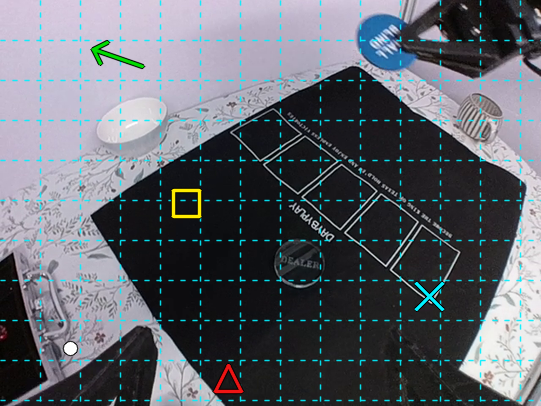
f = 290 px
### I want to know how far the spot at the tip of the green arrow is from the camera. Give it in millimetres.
Estimated at 341 millimeters.

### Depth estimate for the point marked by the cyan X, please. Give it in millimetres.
309 millimeters.

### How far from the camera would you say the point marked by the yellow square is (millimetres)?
Somewhere near 376 millimeters.

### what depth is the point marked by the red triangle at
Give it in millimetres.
Somewhere near 256 millimeters.

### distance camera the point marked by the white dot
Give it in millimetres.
Its depth is about 259 millimeters.

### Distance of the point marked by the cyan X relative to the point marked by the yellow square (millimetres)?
Around 340 millimeters, point to point.

